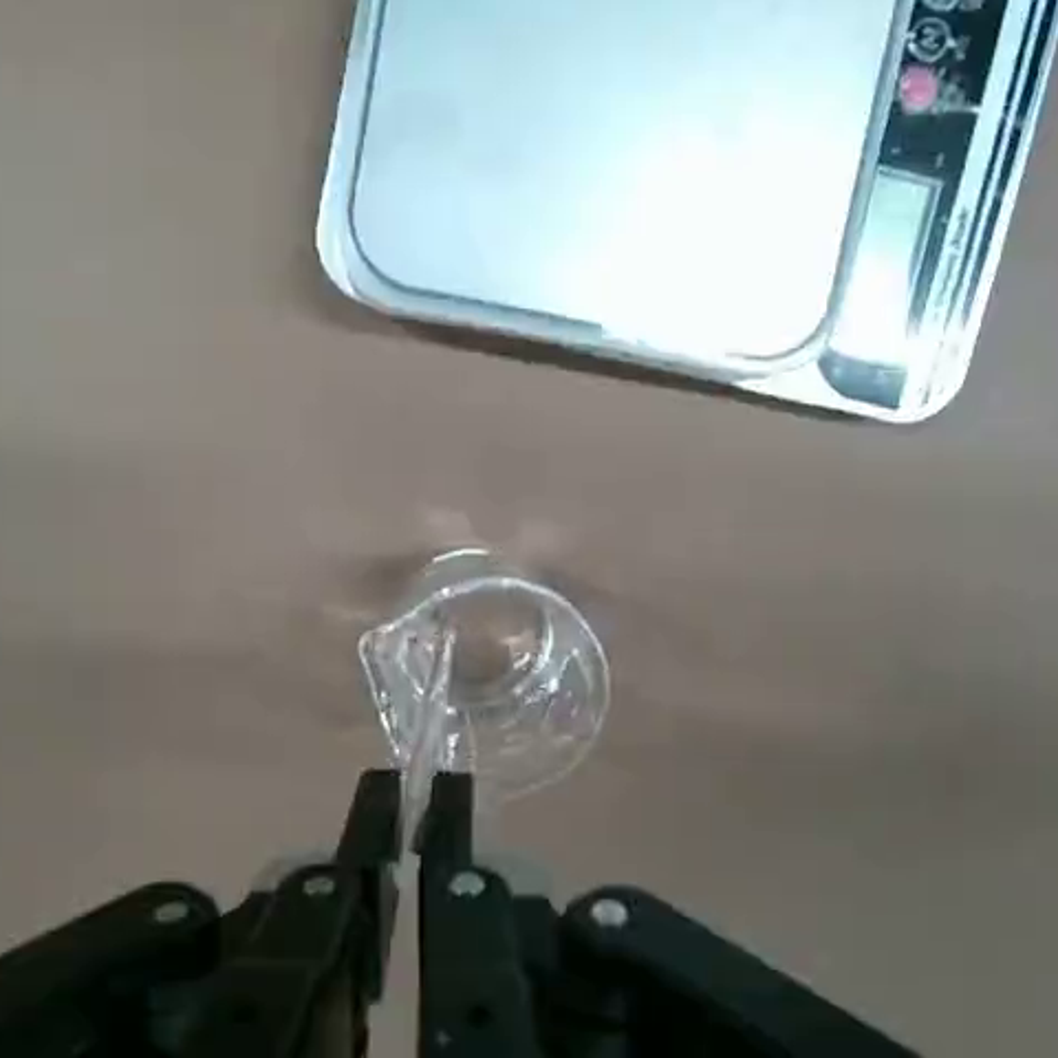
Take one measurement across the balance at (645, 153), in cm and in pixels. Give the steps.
Actual size ≈ 20.2 cm
Edges: (340, 99), (1011, 218)
Size in pixels = √((1011 - 340)² + (218 - 99)²) = 681 px
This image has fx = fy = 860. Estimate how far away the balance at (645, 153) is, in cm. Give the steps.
Depth = focal length · actual size / size in pixels = 860 · 20.2 / 681 = 25.5 cm
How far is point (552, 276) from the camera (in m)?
0.24
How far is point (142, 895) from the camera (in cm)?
10.4
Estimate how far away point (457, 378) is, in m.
0.28
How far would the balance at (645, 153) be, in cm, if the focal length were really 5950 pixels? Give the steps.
Depth = focal length · actual size / size in pixels = 5950 · 20.2 / 681 = 176.5 cm
